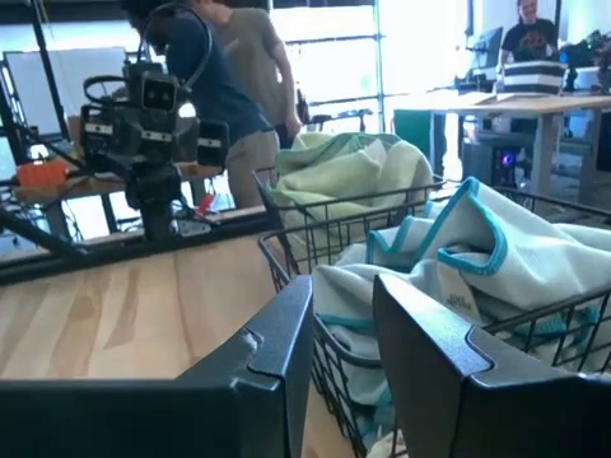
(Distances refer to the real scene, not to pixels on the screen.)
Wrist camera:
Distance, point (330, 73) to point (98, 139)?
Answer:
approx 4.631 meters
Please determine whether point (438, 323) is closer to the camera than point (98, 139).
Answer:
yes
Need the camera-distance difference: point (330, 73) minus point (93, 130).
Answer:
Roughly 4.274 meters farther from the camera.
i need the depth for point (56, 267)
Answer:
Depth: 0.691 meters.
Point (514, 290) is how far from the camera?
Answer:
Its depth is about 0.209 meters.
